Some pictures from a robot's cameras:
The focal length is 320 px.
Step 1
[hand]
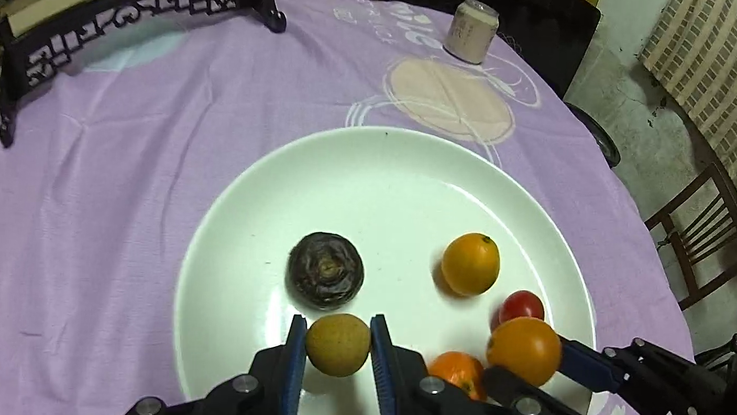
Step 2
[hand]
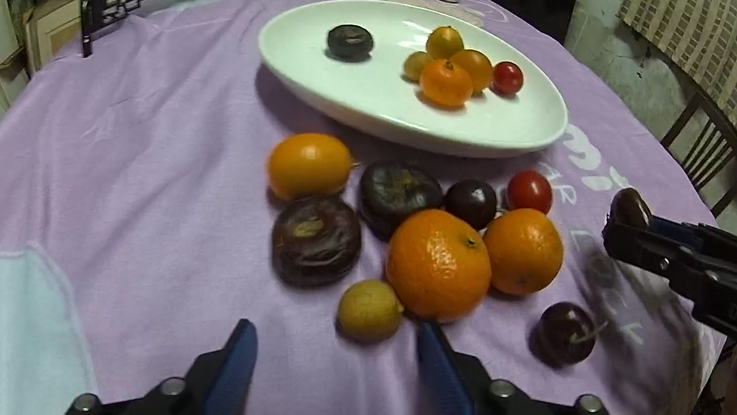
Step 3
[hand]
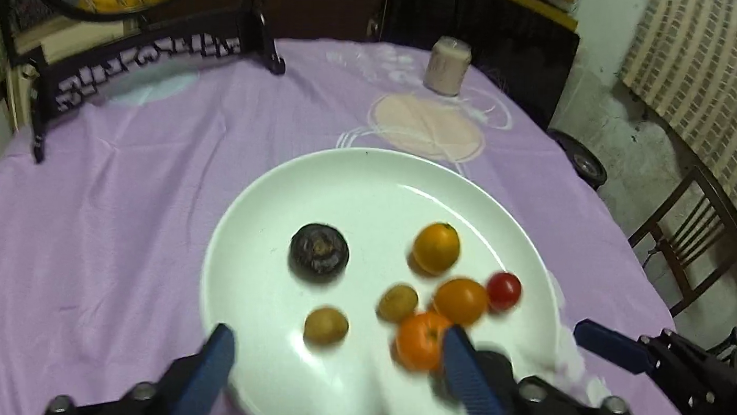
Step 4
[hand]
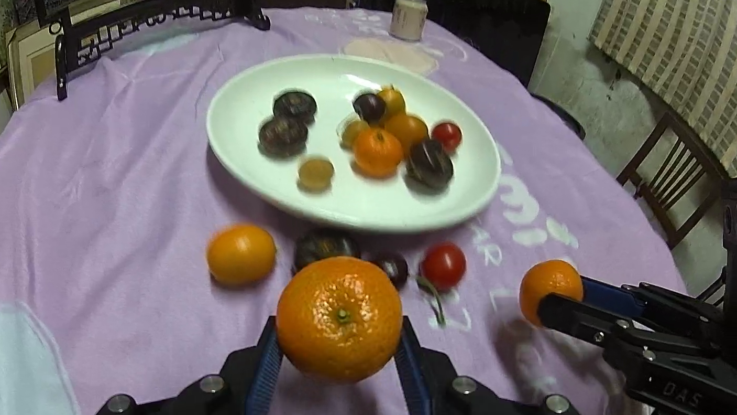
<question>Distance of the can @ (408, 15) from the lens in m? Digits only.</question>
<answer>0.48</answer>
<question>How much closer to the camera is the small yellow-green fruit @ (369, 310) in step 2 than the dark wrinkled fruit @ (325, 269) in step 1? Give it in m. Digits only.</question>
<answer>0.05</answer>
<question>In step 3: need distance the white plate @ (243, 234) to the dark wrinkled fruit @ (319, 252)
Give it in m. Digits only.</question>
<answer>0.05</answer>
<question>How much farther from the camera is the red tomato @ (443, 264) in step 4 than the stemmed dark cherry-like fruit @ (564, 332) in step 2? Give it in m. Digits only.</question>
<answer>0.08</answer>
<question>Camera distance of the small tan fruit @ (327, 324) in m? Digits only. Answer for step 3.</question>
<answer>0.18</answer>
